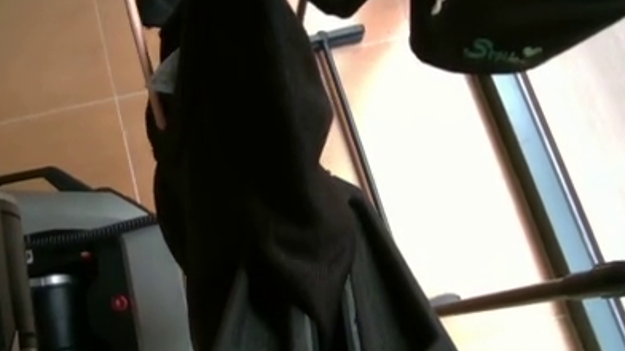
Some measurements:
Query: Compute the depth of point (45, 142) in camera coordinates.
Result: 1.21 m.
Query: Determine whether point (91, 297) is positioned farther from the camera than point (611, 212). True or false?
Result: False.
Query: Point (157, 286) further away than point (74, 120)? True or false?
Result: False.
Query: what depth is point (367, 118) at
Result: 1.34 m.
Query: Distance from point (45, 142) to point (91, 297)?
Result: 0.49 m.
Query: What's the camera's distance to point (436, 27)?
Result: 0.66 m.
